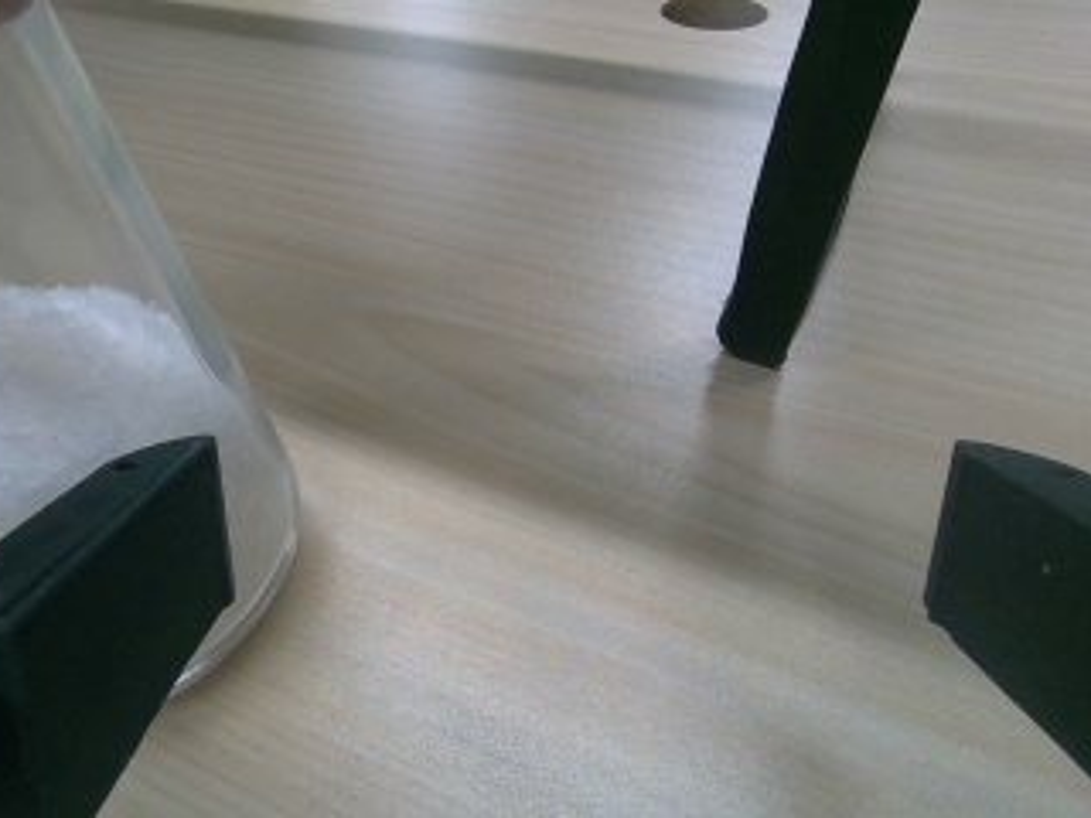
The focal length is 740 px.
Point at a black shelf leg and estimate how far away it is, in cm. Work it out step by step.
Location: (806, 168)
Edges: (763, 156), (850, 187)
Size in the image = sqrt((850 - 763)^2 + (187 - 156)^2) = 92 px
Actual size ≈ 1.6 cm
Distance from the camera = focal length * actual size / size in the image = 740 * 1.6 / 92 = 12.9 cm
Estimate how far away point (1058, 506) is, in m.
0.073
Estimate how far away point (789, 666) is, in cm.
12.3
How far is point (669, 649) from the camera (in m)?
0.126
